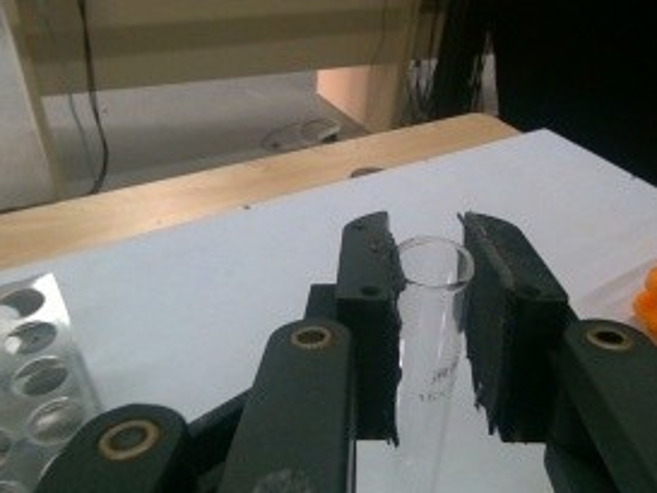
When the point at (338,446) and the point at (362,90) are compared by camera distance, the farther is the point at (362,90).
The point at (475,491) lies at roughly 25.6 cm from the camera.
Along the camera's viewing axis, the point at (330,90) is 233.5 cm out.
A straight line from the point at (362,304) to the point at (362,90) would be 206.6 cm long.
